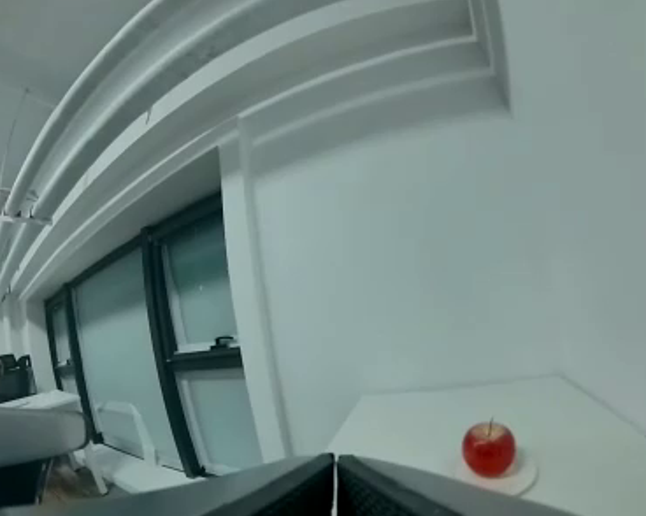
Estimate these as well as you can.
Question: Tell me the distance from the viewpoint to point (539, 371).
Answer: 586 mm

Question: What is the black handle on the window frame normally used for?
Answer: It is normally used for opening, closing or latching the window.

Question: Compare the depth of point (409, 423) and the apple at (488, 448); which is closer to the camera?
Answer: the apple at (488, 448)

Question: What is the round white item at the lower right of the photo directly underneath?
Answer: It is underneath a red apple.

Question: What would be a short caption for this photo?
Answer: Red apple in a white room

